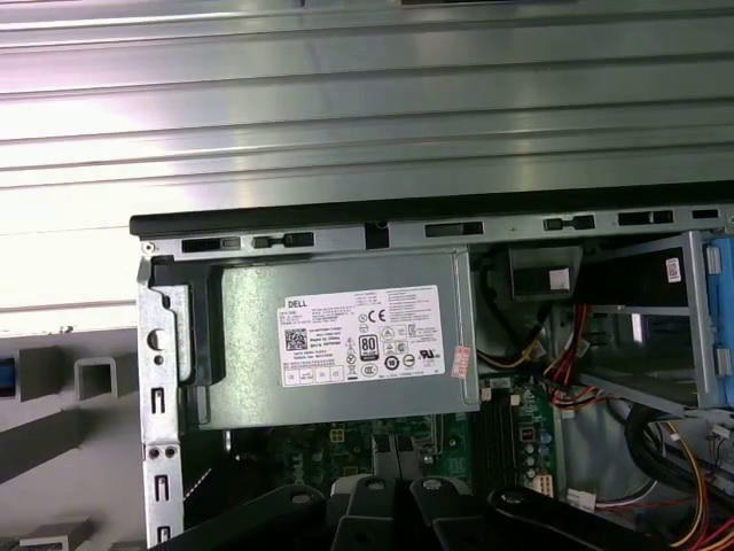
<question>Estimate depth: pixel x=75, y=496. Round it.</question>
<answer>36 cm.</answer>
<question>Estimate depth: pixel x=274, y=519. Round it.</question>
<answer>10 cm.</answer>
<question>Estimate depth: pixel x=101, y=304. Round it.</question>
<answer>37 cm.</answer>
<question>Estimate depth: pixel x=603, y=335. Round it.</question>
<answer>36 cm.</answer>
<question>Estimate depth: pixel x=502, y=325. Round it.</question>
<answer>37 cm.</answer>
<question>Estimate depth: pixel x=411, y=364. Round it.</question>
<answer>22 cm.</answer>
